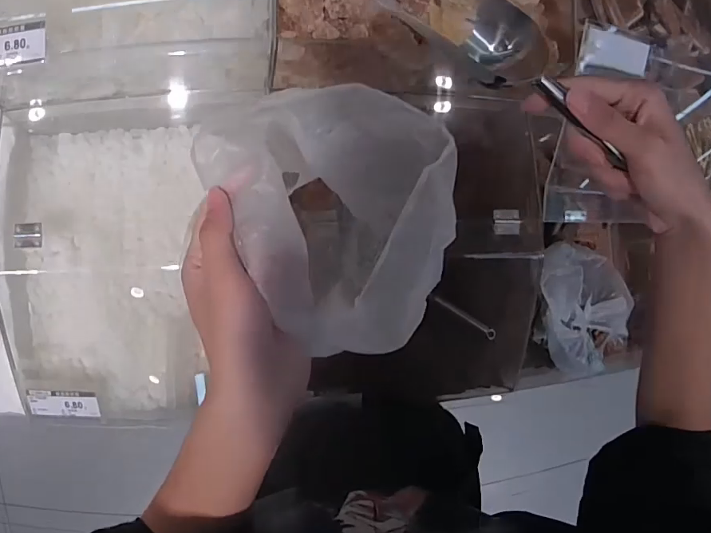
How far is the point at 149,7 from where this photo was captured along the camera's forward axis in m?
0.424

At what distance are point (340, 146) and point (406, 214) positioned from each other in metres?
0.073

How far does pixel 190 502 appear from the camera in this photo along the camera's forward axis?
11.84 inches

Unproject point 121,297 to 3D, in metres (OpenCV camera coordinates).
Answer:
(-0.302, 0.042, 0.591)

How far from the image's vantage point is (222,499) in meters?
0.300

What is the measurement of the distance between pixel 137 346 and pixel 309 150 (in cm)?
37.3

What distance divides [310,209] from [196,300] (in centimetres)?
26.8

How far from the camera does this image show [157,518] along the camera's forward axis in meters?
0.313

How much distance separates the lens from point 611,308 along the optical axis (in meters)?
0.733

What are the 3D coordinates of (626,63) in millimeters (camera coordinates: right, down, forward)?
(337, -240, 498)

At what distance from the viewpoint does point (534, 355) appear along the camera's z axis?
80.7cm

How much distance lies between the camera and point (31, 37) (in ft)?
1.184

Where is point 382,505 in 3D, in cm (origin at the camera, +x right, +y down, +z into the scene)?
(2.6, 19.0, 36.2)

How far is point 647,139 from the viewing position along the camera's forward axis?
255mm

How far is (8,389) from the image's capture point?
50.1 cm
